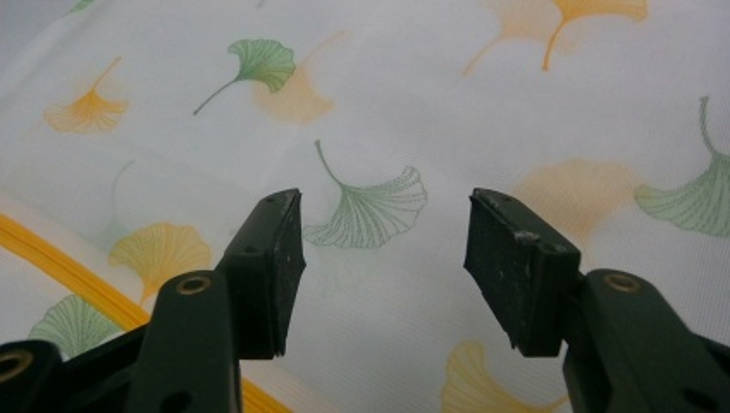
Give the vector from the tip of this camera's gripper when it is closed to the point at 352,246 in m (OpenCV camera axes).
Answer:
(-0.014, 0.010, 0.038)

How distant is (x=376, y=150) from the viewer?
168 millimetres

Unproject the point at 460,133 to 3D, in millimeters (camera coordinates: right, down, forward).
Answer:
(42, -32, 163)

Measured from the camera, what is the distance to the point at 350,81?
0.620 ft

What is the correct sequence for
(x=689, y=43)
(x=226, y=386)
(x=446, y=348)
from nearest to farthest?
(x=226, y=386) < (x=446, y=348) < (x=689, y=43)

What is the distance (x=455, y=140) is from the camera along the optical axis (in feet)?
0.533

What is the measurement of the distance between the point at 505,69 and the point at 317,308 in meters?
0.135

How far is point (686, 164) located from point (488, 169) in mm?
70

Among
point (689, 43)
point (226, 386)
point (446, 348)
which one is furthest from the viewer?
point (689, 43)

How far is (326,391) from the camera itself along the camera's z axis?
0.129m

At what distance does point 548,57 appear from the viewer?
0.170 m

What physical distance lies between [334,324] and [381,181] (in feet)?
0.202

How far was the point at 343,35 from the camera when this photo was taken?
20.4cm

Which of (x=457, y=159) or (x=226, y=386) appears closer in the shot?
(x=226, y=386)

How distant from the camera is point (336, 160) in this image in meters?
0.170

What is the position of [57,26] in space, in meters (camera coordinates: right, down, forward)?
(-0.220, -0.129, 0.267)

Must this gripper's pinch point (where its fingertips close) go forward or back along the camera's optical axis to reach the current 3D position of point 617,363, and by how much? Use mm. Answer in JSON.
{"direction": "back", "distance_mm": 59}

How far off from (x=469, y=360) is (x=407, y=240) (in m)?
0.048

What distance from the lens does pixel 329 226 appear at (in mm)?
157

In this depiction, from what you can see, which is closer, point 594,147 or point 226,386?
point 226,386

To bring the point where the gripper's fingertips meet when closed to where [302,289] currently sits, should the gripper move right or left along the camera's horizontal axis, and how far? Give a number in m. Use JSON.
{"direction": "left", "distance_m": 0.033}

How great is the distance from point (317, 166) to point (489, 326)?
98 millimetres

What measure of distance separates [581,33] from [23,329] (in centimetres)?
28.6

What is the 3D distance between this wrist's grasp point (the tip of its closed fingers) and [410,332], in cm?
4.4

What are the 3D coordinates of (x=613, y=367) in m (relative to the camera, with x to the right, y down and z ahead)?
(0.036, 0.023, 0.054)

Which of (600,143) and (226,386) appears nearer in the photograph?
(226,386)

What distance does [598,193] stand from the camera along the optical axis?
0.139 metres
